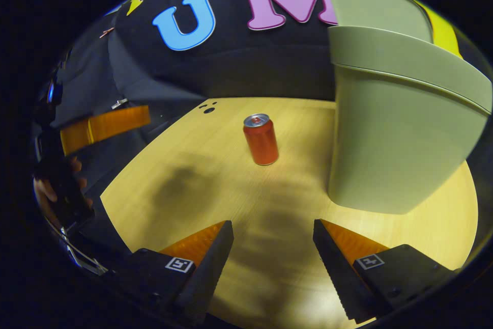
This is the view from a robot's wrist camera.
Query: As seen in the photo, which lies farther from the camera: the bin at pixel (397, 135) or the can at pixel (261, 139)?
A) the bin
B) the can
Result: B) the can
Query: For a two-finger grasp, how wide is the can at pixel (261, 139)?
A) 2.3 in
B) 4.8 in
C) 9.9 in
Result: A) 2.3 in
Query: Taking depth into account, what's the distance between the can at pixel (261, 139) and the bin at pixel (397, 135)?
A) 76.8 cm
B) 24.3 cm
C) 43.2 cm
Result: B) 24.3 cm
